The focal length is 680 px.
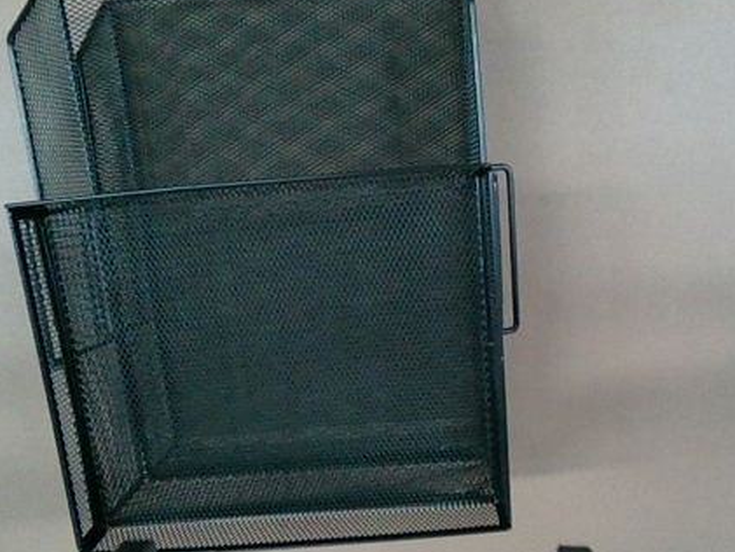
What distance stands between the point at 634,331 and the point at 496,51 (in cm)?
22.4

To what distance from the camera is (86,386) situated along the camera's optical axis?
401mm

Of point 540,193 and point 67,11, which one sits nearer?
point 67,11

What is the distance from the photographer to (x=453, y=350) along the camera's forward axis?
496 mm

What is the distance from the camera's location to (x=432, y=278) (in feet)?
1.608

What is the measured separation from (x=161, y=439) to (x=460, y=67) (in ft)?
1.123

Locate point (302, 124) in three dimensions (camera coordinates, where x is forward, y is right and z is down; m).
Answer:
(0.486, -0.045, -0.106)

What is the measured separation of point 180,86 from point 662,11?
336 mm

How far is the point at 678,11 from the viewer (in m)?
0.457

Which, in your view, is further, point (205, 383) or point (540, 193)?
point (205, 383)

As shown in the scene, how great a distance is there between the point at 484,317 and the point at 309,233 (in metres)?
0.166

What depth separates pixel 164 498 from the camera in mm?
431

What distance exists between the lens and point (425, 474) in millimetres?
427

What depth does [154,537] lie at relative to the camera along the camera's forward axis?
388mm

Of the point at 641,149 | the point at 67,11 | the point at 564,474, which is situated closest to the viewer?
the point at 67,11

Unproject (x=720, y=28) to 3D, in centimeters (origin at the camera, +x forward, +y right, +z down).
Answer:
(45.6, 24.2, -16.9)

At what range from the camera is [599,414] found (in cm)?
50.0

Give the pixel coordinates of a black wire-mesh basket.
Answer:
(264, 187)
